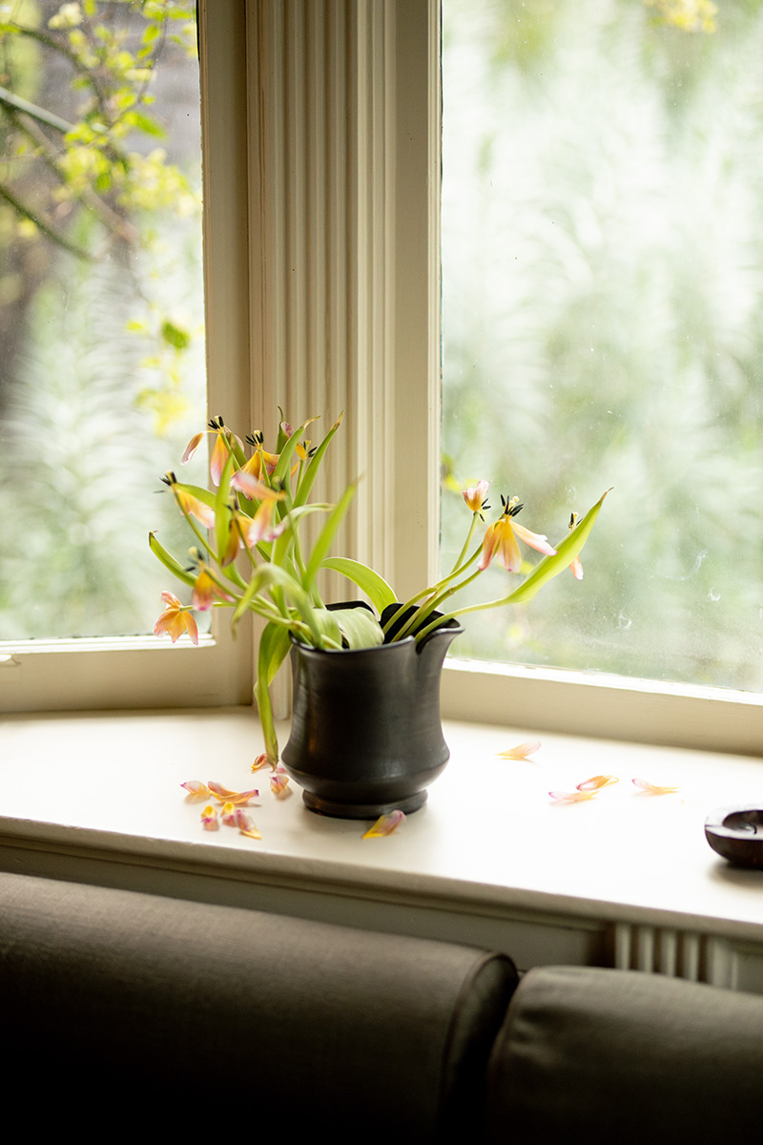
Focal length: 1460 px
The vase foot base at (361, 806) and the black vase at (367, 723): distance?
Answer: 7.7 cm
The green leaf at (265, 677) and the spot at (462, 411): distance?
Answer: 37.3 cm
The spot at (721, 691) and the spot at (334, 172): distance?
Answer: 60.1 cm
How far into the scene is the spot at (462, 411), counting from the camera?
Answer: 142.3 cm
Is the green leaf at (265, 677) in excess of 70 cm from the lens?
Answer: Yes
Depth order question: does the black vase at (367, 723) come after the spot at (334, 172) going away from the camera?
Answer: No
